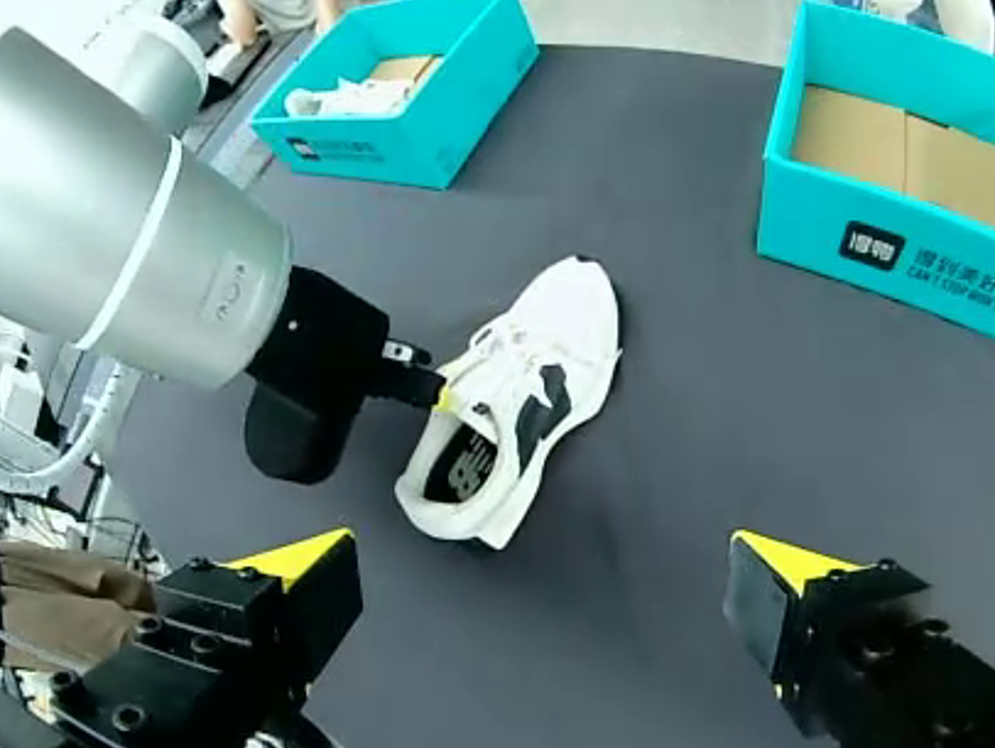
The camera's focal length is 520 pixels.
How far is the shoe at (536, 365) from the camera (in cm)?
46.2
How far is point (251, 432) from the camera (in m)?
0.270
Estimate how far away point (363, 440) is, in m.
0.538
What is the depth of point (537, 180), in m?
0.609
